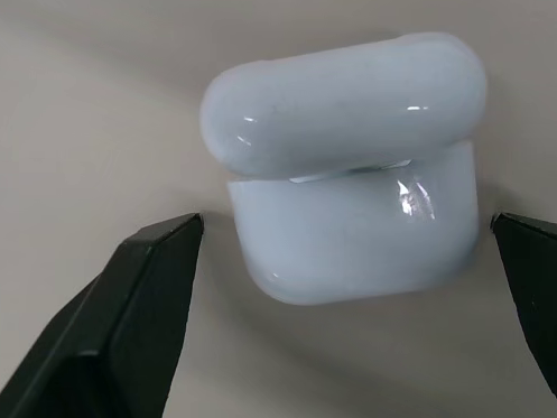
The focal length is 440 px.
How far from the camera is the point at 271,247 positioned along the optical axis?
89mm

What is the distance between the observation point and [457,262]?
8.7 centimetres

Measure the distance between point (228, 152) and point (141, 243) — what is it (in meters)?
0.02

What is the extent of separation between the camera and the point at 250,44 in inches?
3.81

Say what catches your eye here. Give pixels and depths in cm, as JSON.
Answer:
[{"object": "white case", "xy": [352, 177], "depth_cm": 8.4}]

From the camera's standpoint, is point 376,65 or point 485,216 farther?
point 485,216

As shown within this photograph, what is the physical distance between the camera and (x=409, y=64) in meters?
0.07

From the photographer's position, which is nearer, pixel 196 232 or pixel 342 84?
pixel 342 84

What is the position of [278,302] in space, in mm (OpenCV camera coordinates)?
(0, 21, 101)

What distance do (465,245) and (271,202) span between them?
0.04 m

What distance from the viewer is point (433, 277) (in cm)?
8.7

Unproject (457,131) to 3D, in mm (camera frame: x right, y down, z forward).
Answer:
(31, -13, 74)

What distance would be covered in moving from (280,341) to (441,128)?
0.06m

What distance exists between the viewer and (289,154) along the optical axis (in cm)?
7.3

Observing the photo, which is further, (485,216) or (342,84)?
(485,216)

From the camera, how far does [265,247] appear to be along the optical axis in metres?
0.09

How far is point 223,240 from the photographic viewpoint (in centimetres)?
10.3
